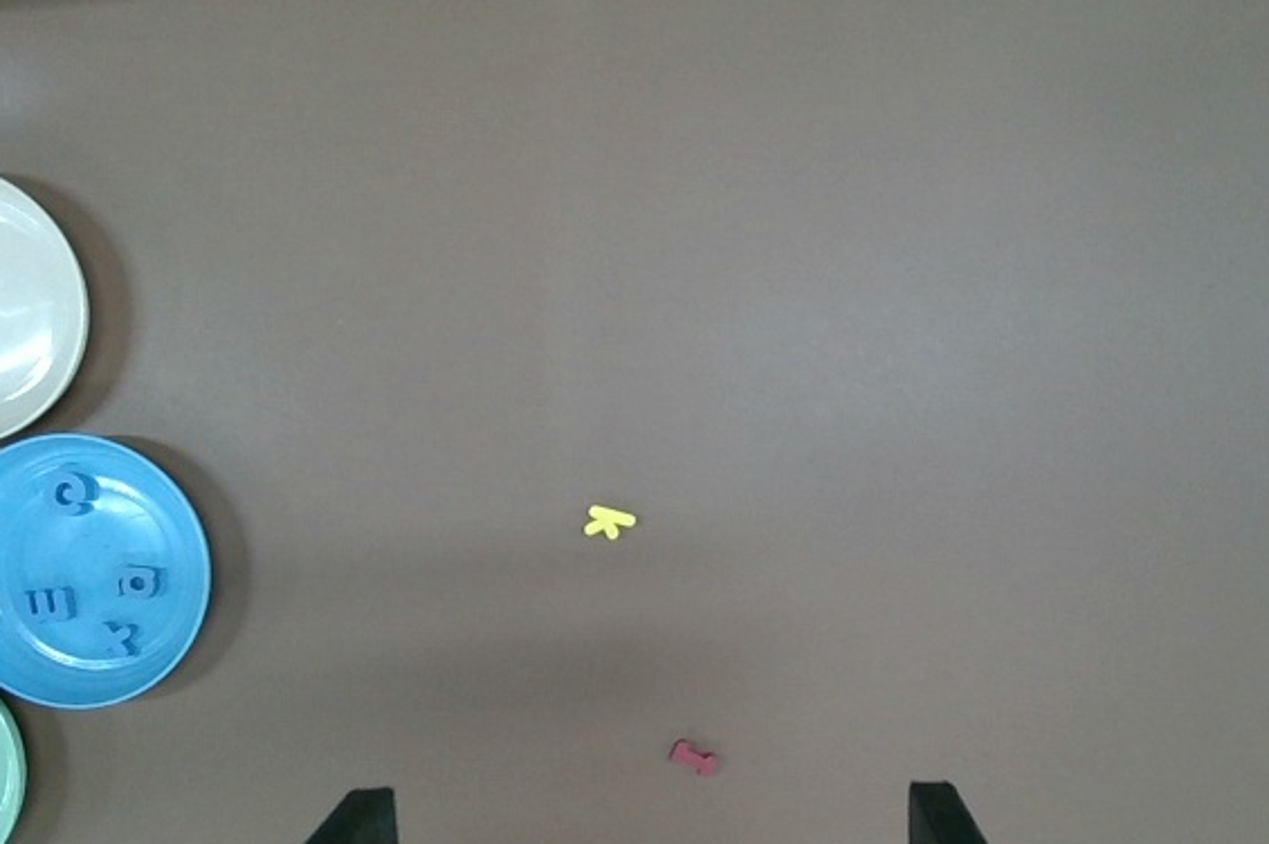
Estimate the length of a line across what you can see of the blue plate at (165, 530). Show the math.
Real span ≈ 19.4 cm
Edge pixels: (99, 438), (99, 705)
Span in the image = 705 − 438 = 267 px
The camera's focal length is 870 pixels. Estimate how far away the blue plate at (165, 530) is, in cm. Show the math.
Depth = focal length × real span ÷ span in the image = 870 × 19.4 ÷ 267 = 63.2 cm
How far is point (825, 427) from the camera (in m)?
0.625
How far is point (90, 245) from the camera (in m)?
0.628
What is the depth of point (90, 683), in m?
0.631
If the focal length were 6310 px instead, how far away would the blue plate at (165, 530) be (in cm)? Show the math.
Depth = focal length × real span ÷ span in the image = 6310 × 19.4 ÷ 267 = 458.5 cm
